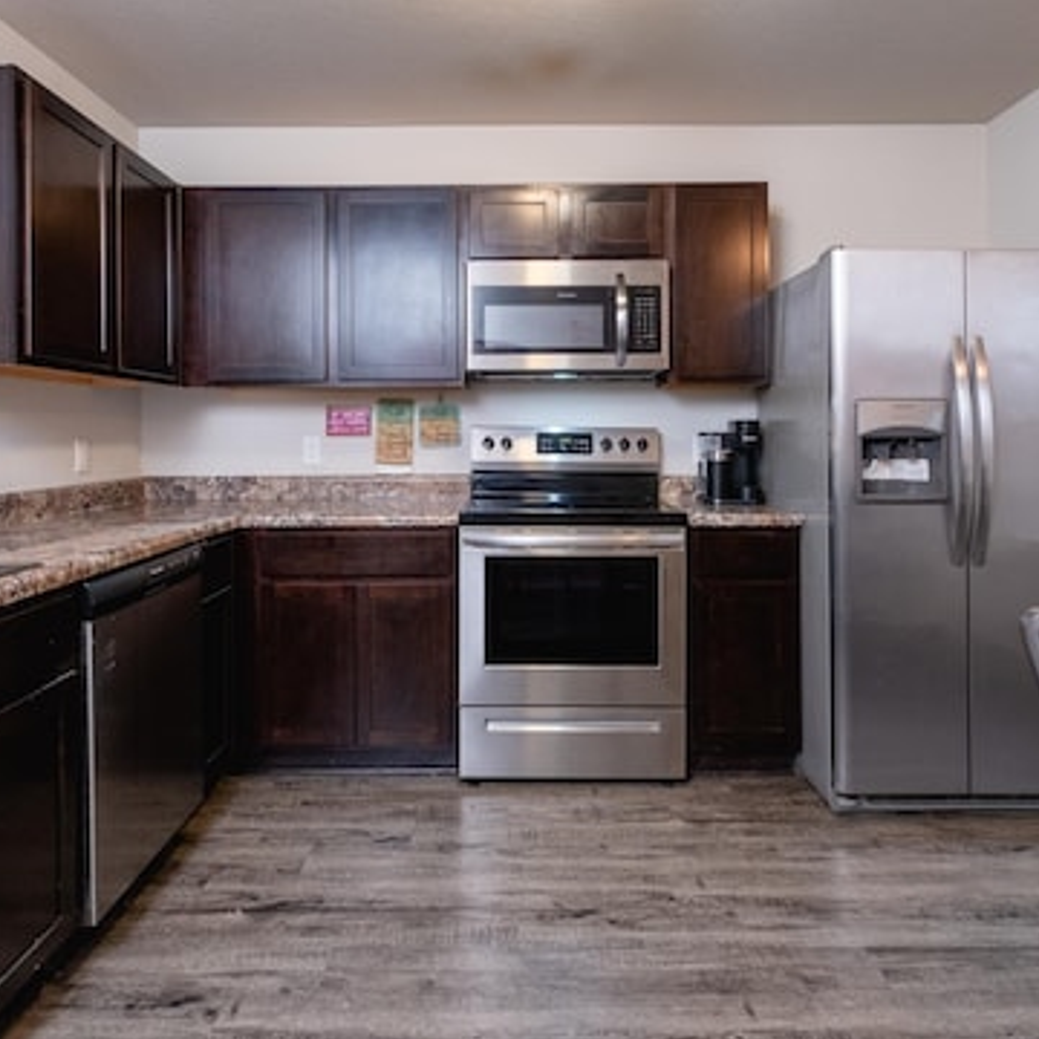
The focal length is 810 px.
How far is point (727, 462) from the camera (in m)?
3.209
